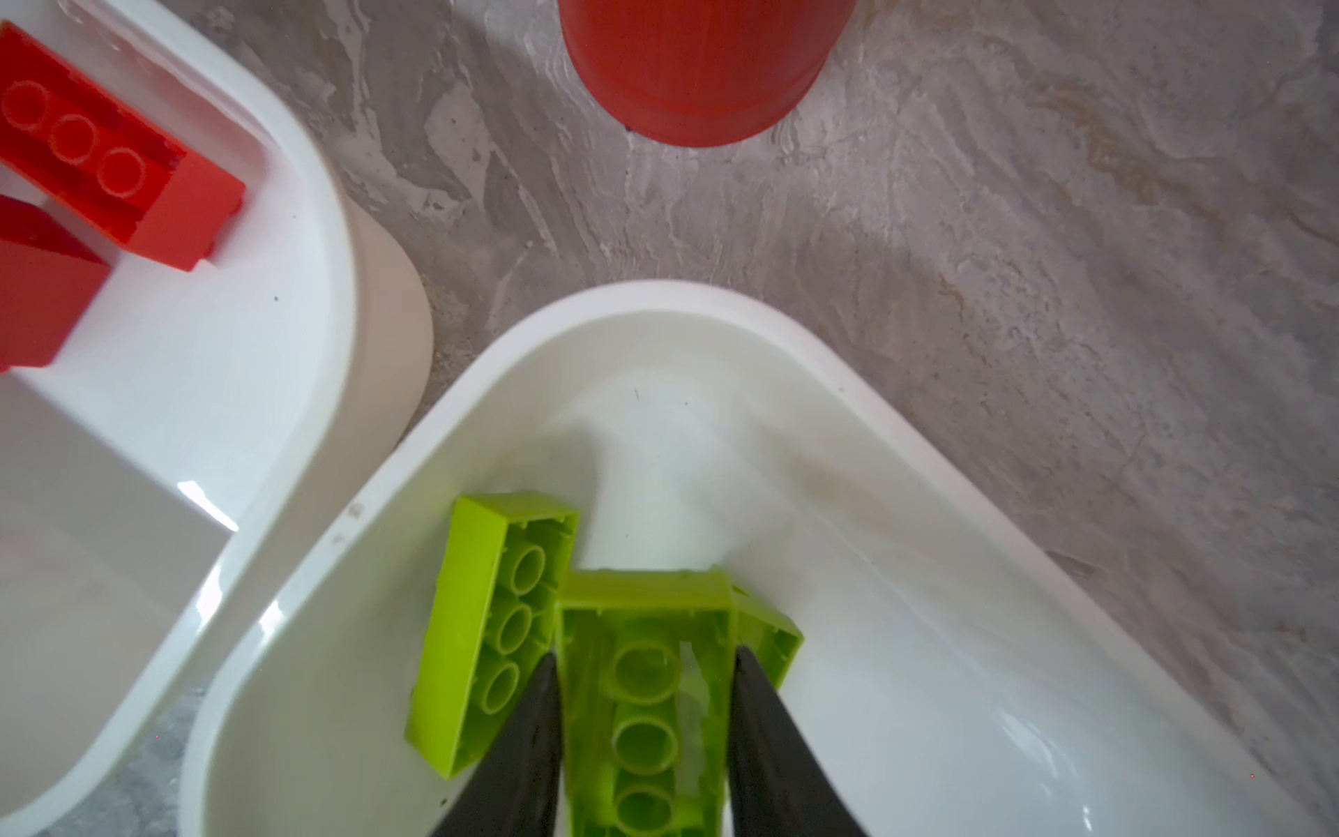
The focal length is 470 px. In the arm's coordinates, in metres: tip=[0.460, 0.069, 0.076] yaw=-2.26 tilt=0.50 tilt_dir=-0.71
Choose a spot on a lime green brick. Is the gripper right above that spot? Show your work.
Lime green brick: at (643, 745)
Spot straight below the gripper: (648, 679)
Gap right in the picture ≈ -0.001 m
Gap up in the picture ≈ -0.003 m
Picture right, in the arm's axes = (cos(yaw), sin(yaw)) = (cos(-2.26), sin(-2.26)) = (-0.636, -0.772)
Picture up, in the arm's axes = (-sin(yaw), cos(yaw)) = (0.772, -0.636)
Move = gap right × picture right + gap up × picture up = -0.001 × (-0.636, -0.772) + (-0.003) × (0.772, -0.636) = (-0.002, 0.003) m
Goal = tip + move = (0.460, 0.069) + (-0.002, 0.003) = (0.458, 0.072) m
Length of the move = √((-0.002)² + 0.003²) = 0.004 m
Lined up (within 0.02 m)? 0.004 < 0.02, so yes
